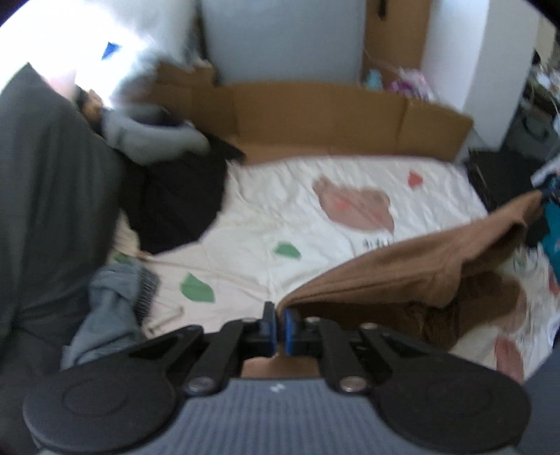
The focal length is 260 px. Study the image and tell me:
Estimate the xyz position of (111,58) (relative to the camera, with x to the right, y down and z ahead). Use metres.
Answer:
(-0.455, -0.497, 0.441)

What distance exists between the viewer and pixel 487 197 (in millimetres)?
583

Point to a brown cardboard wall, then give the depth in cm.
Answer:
(333, 123), 70.4 cm

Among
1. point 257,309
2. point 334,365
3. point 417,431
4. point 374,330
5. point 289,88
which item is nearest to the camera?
point 417,431

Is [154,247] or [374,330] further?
[154,247]

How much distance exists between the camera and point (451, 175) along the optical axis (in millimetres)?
649

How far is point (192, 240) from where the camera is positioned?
1.765 ft

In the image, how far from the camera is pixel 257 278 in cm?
49.6

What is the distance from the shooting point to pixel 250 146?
30.76 inches

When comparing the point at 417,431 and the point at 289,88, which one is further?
the point at 289,88

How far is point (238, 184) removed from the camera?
61.8cm

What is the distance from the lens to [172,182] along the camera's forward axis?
554mm

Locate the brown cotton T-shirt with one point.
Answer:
(413, 269)

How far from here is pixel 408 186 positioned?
0.634m

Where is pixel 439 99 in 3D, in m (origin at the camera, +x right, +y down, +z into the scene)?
(0.528, -0.490, 0.653)

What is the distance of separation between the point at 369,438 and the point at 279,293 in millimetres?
445

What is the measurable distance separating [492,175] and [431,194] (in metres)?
0.261

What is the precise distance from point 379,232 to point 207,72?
0.635 meters

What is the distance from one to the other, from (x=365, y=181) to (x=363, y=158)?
10.8 cm
